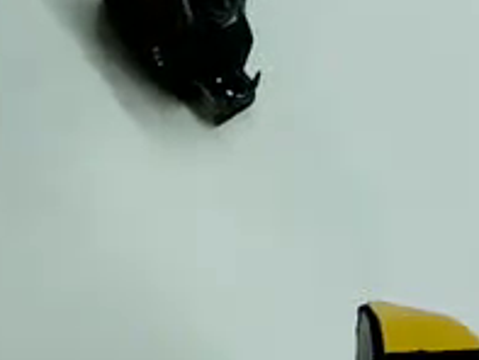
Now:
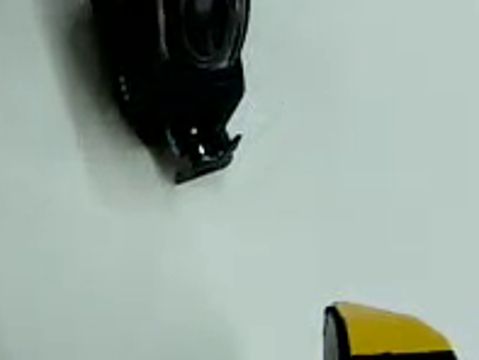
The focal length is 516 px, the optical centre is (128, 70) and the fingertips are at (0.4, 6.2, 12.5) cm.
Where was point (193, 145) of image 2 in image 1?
[222, 91]
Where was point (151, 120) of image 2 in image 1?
[181, 79]
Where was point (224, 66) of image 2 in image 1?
[234, 21]
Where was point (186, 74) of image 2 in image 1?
[201, 36]
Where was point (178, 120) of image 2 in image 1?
[204, 74]
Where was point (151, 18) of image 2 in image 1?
out of view
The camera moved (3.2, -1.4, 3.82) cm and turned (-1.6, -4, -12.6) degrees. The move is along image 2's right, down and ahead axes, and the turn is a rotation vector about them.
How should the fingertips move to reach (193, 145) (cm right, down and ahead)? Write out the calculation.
Same point in image 1: (222, 91)
Lens distortion: small
Without the rotation = (222, 91) rotated by (1.6, 4, 12.6) degrees = (254, 101)
Shift in x = 254 - 193 = 61 px
Pixels from centre = 254 - 128 = 126 px
Depth = (focal length * move right - pixels from centre * move ahead) / shift = (516 * 3.2 - 126 * 3.82) / 61 = (1651.2 - 481.32) / 61 = 1169.88 / 61 = 19.2 cm
Right of the camera = (x - centre x) * depth / focal length = (193 - 128) * 19.2 / 516 = 2.4 cm
Down from the camera = (y - centre y) * depth / focal length = (145 - 70) * 19.2 / 516 = 2.8 cm
From the fingertips = (right, down, depth) - fingertips = (2.4, 2.8, 19.2) - (0.4, 6.2, 12.5) = (2.0, -3.4, 6.7) cm
If I closed now, would that point be between the fingertips? no
